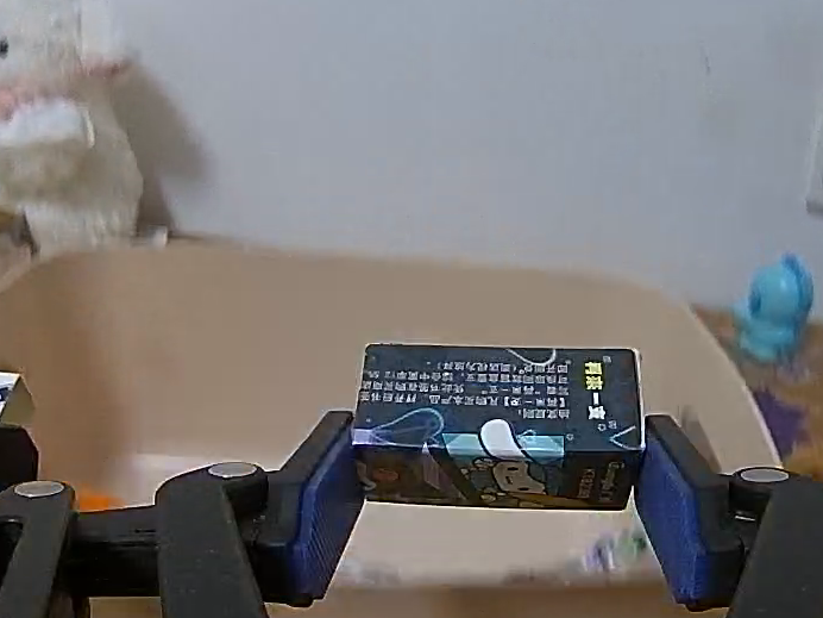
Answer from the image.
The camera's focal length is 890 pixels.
Query: To get the bin @ (176, 325) more centred, should the arm rotate the camera a bit left?
Result: yes
Query: To push the bin @ (176, 325) off the nearer of the photo's left and right edges, which side of it do I poke, right or left?
Result: right
Query: If a hook dragged the blue figurine @ (771, 319) horizontally until it lined up with the picture's centre, would it move left or right?
Result: left
